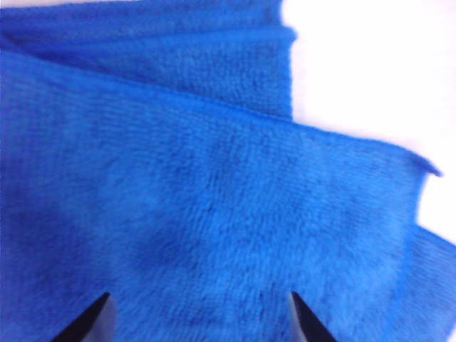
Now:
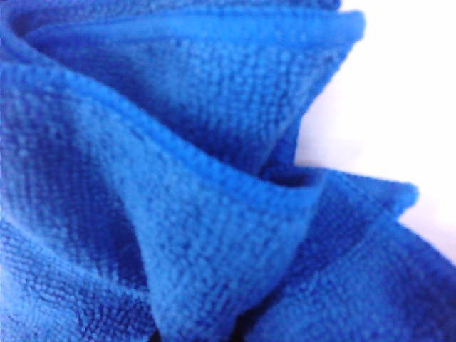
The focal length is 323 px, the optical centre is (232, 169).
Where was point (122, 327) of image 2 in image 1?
out of view
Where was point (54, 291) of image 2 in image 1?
out of view
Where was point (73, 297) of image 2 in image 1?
out of view
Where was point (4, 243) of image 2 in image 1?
out of view
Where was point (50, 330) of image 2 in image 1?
out of view
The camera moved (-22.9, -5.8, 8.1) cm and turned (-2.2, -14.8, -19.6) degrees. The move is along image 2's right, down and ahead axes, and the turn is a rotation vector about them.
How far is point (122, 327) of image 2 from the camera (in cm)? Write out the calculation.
Match in image 1: out of view, so can't triangulate
Depth by eye ≈ 9.2 cm
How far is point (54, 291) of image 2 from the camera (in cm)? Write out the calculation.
Match in image 1: out of view, so can't triangulate
Depth by eye ≈ 8.9 cm
